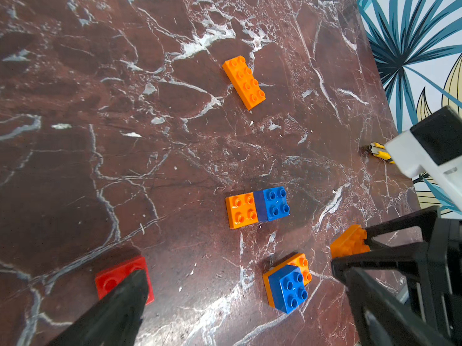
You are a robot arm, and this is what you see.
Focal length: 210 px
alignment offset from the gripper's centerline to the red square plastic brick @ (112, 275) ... Left 94 mm / down 45 mm.
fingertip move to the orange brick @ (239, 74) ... Left 8 mm / up 60 mm / forward 223 mm.
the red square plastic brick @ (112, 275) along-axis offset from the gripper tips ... 33 mm.
